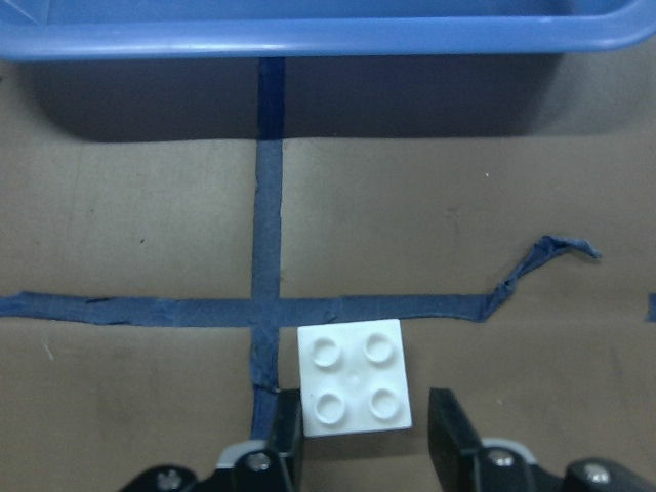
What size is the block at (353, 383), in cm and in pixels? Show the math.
Real size ≈ 3.2 cm
Edges: (349, 323), (358, 432)
Size in pixels = sqrt((358 - 349)^2 + (432 - 323)^2) = 109 px
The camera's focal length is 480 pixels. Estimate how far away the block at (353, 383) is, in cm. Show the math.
Depth = focal length * real size / size in pixels = 480 * 3.2 / 109 = 14.1 cm
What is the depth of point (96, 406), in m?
0.161
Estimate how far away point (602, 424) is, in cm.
15.9
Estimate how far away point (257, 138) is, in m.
0.185
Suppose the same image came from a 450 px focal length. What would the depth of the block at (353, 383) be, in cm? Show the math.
Depth = focal length * real size / size in pixels = 450 * 3.2 / 109 = 13.2 cm
